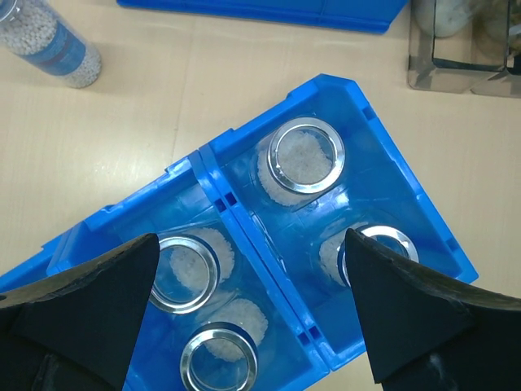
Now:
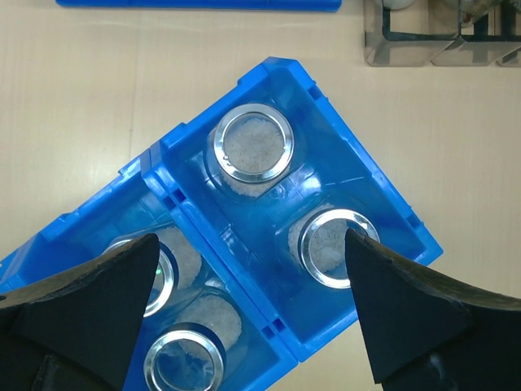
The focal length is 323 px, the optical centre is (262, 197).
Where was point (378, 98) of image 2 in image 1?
[417, 121]
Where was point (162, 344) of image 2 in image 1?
[199, 341]
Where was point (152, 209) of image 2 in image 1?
[188, 209]
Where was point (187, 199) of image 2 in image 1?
[238, 202]
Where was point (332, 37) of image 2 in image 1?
[377, 59]
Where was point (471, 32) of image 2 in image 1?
[511, 65]
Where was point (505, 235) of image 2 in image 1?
out of view
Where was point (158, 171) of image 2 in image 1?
[212, 173]
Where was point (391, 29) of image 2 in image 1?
[435, 56]
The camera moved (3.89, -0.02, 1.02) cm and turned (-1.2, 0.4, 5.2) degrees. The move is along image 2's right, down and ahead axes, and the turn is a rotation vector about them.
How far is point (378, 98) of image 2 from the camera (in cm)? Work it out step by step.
Match in image 1: (417, 121)
Lens distortion: small
With the camera's turn undone = (417, 121) rotated by (1.2, -0.4, -5.2) degrees = (407, 100)
Disparity in x = 407 − 378 = 29 px
Pixels from centre = 407 − 262 = 145 px
Depth = (focal length × move right − pixels from centre × move ahead) ÷ disparity = (323 × 3.89 − 145 × 1.02) ÷ 29 = (1256.47 − 147.9) ÷ 29 = 1108.57 ÷ 29 = 38.2 cm
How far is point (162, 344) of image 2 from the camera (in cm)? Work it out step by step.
Match in image 1: (199, 341)
Lens distortion: small
With the camera's turn undone = (199, 341) rotated by (1.2, -0.4, -5.2) degrees = (210, 338)
Disparity in x = 210 − 162 = 48 px
Pixels from centre = 210 − 262 = -52 px
Depth = (focal length × move right − pixels from centre × move ahead) ÷ disparity = (323 × 3.89 − (-52) × 1.02) ÷ 48 = (1256.47 − (-53.04)) ÷ 48 = 1309.51 ÷ 48 = 27.3 cm
